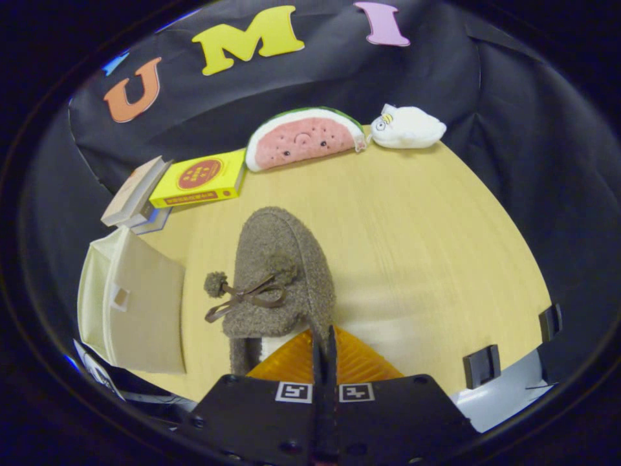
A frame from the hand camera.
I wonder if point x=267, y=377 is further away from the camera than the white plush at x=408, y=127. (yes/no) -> no
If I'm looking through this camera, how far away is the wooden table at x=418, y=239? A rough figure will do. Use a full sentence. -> The camera depth at the wooden table at x=418, y=239 is 32 cm.
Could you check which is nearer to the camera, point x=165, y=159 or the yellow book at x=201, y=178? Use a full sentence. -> Between point x=165, y=159 and the yellow book at x=201, y=178, the one more in the foreground is the yellow book at x=201, y=178.
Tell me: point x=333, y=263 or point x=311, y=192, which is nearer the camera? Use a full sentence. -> Checking point x=333, y=263 against point x=311, y=192, the one with less depth is point x=333, y=263.
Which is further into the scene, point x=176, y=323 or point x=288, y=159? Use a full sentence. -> From the camera's viewpoint, the farther of point x=176, y=323 and point x=288, y=159 is point x=288, y=159.
